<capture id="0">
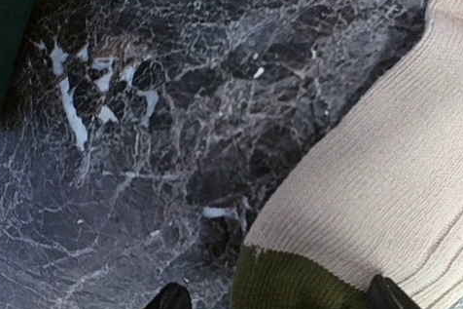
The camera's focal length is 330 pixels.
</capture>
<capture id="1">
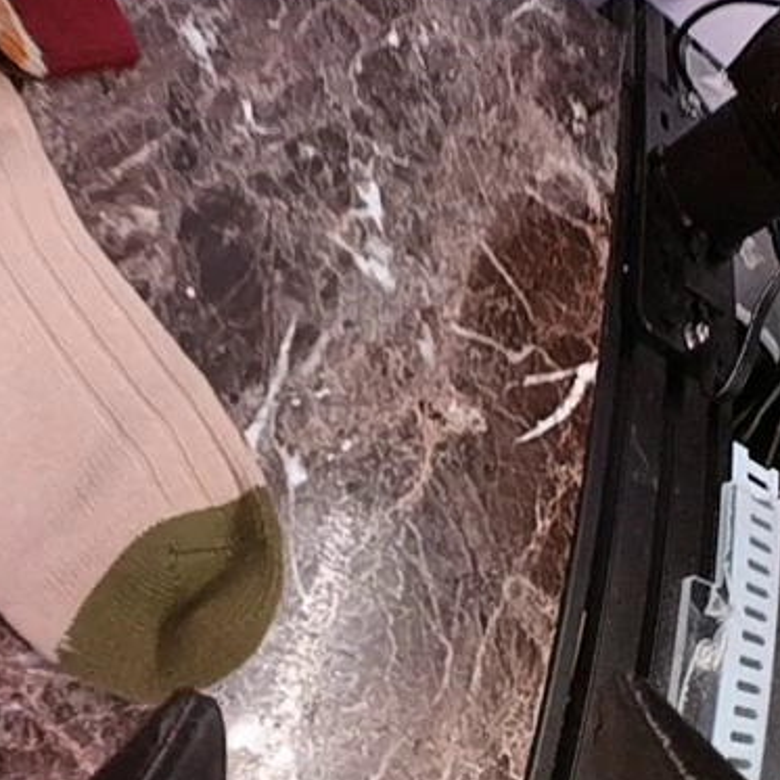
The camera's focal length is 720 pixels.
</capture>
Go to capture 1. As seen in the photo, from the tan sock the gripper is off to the right.
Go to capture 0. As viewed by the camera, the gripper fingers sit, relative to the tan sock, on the left.
